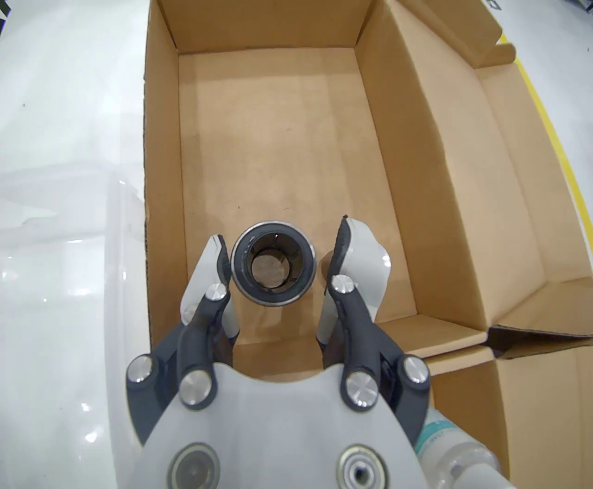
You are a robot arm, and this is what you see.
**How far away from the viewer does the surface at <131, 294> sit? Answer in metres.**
Approximately 0.190 m.

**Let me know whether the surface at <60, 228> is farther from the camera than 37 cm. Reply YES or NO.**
NO

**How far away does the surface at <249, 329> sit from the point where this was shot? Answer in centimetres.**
About 19.0 cm from the camera.

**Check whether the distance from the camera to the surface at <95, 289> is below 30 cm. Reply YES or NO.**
YES

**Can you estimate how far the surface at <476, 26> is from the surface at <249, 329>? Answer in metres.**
About 0.420 m.

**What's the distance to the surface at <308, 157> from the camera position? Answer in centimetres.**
22.2 cm, roughly.

